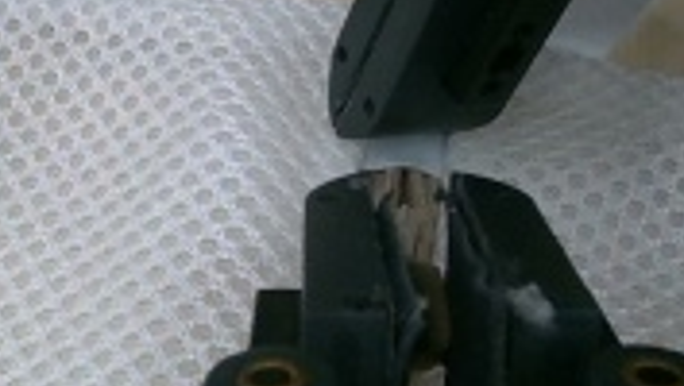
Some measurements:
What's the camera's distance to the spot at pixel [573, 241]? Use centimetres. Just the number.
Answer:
12.4
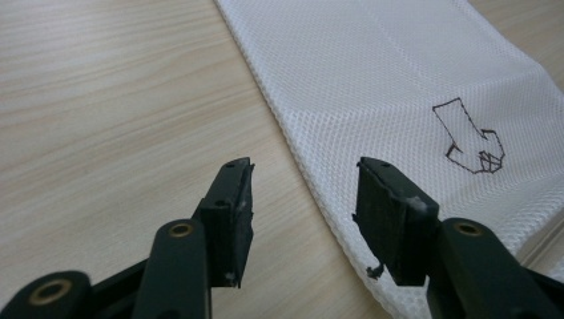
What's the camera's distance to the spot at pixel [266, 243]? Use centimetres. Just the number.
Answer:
14.5
